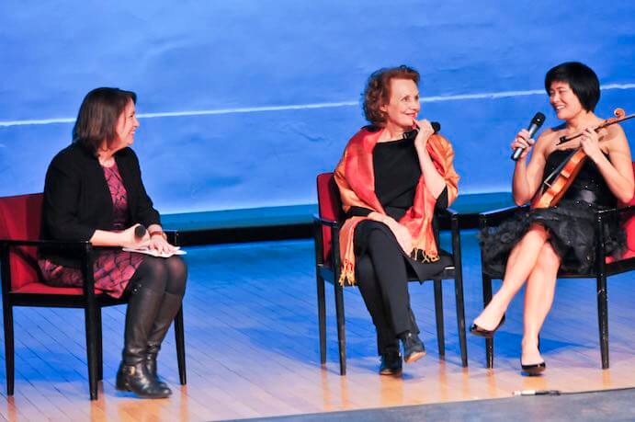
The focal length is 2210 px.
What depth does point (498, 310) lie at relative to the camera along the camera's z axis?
831cm

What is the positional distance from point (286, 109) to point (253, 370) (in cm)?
749

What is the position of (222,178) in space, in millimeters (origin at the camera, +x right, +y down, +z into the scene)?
(-695, -236, 16244)

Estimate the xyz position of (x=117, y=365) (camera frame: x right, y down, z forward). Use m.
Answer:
(-0.84, 0.65, 9.29)

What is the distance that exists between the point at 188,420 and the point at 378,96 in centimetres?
195

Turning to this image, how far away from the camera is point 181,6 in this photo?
15.7 metres

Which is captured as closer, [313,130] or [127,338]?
[127,338]

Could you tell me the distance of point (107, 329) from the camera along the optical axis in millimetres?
10656

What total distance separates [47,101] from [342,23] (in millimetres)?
2266

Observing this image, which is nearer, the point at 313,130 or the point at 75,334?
the point at 75,334

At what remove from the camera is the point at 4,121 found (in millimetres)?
15374

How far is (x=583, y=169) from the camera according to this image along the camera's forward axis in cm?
874

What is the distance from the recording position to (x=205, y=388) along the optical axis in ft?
27.7

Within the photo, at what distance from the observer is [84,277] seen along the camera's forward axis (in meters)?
8.02

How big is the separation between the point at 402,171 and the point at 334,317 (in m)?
1.95

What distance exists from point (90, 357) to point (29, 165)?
7.62m

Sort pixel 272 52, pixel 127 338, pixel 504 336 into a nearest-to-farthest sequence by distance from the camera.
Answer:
pixel 127 338 → pixel 504 336 → pixel 272 52

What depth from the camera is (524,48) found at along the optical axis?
660 inches

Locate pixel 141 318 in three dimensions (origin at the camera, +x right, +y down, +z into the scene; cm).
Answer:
(-65, 40, 814)

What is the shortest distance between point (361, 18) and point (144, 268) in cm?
821

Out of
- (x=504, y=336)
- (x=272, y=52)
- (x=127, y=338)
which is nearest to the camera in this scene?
(x=127, y=338)

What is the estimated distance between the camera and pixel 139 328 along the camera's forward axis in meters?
8.16

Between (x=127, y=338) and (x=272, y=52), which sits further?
(x=272, y=52)
